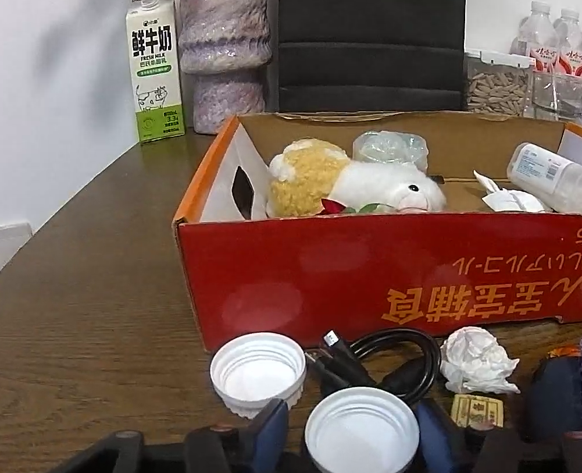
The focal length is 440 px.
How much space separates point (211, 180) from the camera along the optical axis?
0.235 metres

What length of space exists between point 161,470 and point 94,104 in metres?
0.775

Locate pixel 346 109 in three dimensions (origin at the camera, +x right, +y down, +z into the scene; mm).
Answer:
(73, -179, 588)

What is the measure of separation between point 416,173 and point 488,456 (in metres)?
0.233

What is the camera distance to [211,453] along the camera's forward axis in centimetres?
8.4

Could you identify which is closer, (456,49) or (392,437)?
(392,437)

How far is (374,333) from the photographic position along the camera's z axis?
0.636 feet

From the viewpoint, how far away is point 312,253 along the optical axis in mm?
178

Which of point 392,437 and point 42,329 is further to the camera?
point 42,329

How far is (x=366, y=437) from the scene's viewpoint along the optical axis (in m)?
0.140

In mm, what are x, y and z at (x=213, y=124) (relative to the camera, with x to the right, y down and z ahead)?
(-116, -164, 617)

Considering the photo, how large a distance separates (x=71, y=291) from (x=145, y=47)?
440mm

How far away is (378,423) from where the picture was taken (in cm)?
14.3

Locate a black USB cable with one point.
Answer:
(386, 363)

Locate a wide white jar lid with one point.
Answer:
(363, 438)

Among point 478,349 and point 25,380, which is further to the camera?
point 25,380

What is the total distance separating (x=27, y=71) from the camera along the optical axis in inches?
27.08

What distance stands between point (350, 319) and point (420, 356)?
0.036 m

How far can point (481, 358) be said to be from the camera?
0.561 ft
